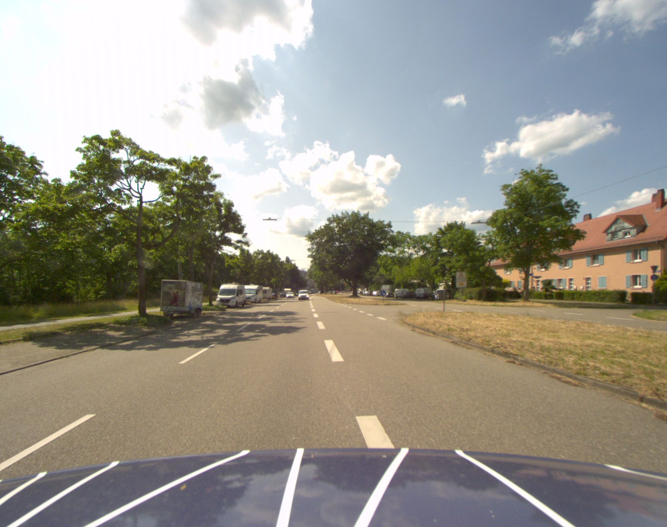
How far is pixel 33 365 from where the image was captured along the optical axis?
6.72 metres

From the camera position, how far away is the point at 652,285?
34781 millimetres

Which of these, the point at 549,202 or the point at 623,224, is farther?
the point at 623,224

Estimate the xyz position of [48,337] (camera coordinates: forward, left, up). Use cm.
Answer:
(992, 1037, -265)

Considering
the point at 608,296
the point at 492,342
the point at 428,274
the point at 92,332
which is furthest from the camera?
the point at 428,274

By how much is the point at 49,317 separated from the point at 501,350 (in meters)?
22.6

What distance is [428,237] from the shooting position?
274 feet

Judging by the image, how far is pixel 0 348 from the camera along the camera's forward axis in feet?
26.7

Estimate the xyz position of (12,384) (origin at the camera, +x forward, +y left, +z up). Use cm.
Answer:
(537, 655, -242)

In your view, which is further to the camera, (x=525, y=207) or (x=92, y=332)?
(x=525, y=207)

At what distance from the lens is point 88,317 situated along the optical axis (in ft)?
56.9

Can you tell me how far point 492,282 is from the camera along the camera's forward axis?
4752 cm

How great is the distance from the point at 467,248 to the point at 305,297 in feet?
86.9

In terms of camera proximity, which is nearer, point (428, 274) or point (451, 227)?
point (451, 227)

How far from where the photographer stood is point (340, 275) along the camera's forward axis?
187ft

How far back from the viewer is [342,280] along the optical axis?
65208mm

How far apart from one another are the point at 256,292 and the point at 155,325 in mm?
29775

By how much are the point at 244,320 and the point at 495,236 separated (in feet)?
99.1

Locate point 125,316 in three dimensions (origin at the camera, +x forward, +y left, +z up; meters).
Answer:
(17.68, 13.06, -3.29)

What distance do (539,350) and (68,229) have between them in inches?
707

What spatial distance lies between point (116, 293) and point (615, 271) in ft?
200

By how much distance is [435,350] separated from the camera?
29.2ft

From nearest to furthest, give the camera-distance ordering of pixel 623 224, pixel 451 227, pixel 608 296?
pixel 608 296 < pixel 623 224 < pixel 451 227
